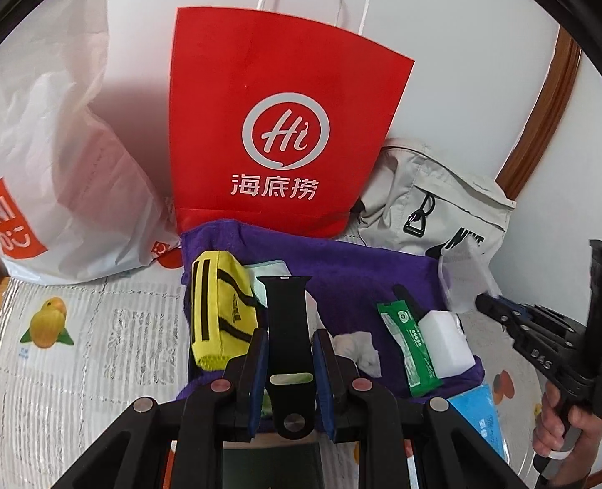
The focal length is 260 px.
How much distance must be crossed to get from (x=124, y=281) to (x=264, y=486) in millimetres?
253

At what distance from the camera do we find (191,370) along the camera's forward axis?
0.571ft

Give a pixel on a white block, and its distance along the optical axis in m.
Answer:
(443, 345), 0.244 m

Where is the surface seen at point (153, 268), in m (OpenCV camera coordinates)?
(-0.173, 0.024, 0.265)

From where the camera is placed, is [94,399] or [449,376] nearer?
[94,399]

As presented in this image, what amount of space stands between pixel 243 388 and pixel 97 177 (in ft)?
0.682

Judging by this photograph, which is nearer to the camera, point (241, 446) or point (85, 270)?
point (241, 446)

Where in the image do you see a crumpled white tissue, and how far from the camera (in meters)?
(357,349), 0.223 meters

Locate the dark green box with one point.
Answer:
[271, 482]

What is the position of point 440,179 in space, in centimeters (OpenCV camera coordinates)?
(19.4, -9.5, 31.2)

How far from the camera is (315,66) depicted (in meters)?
0.189

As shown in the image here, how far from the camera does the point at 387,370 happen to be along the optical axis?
248 millimetres

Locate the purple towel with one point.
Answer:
(335, 266)

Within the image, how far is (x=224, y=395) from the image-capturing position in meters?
0.068

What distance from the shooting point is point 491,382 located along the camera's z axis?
0.270m

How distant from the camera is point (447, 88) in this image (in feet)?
1.102

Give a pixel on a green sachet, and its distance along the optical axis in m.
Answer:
(405, 349), 0.259 m

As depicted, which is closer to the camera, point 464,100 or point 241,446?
point 241,446

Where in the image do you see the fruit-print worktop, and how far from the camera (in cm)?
[85,356], 16.7 cm

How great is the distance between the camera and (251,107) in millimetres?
206

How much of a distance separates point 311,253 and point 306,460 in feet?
0.762

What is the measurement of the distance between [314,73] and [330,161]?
100 mm

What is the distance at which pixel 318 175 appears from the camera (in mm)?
279
